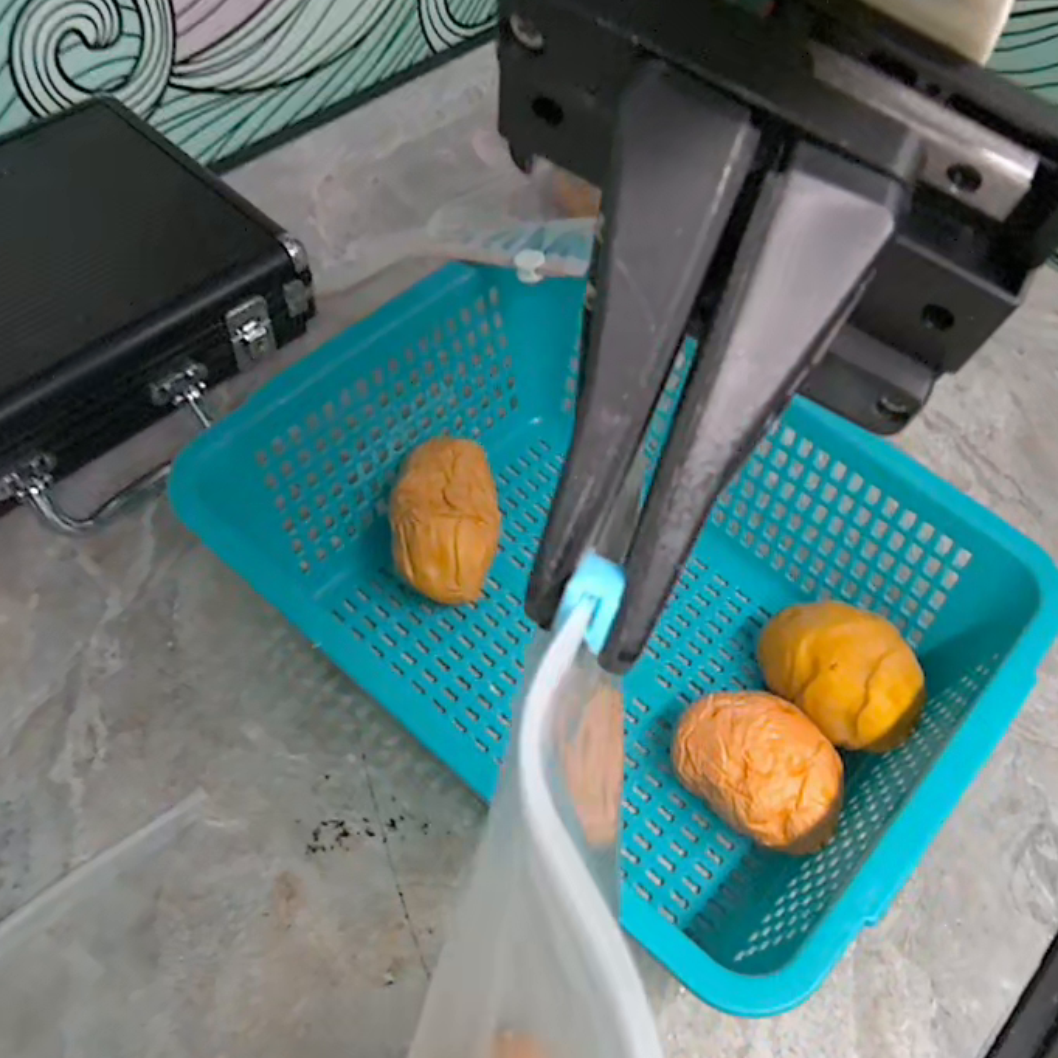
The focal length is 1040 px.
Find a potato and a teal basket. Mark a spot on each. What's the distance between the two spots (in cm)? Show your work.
Potato: pixel (759, 765), depth ≈ 47.8 cm
Teal basket: pixel (832, 526), depth ≈ 55.5 cm
Offset in the image plane ≈ 11.8 cm
Depth offset = 55.5 - 47.8 = 7.7 cm
Straight-line distance = √(offset in the image plane² + depth offset²) = √(11.8² + 7.7²) = 14.1 cm
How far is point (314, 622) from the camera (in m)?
0.442
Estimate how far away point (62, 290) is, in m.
0.575
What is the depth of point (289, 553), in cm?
54.4
